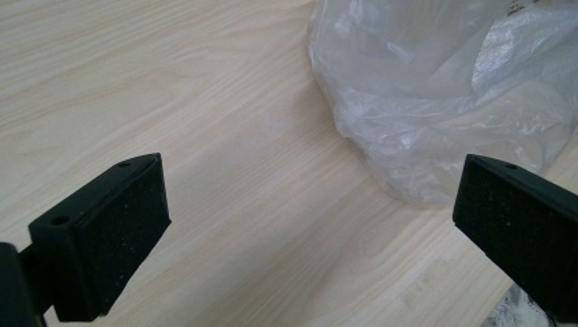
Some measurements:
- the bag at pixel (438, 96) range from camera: 22.7cm
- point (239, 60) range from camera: 22.1cm
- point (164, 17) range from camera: 22.8cm
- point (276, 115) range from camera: 20.7cm
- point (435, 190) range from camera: 19.8cm
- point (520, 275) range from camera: 7.3cm
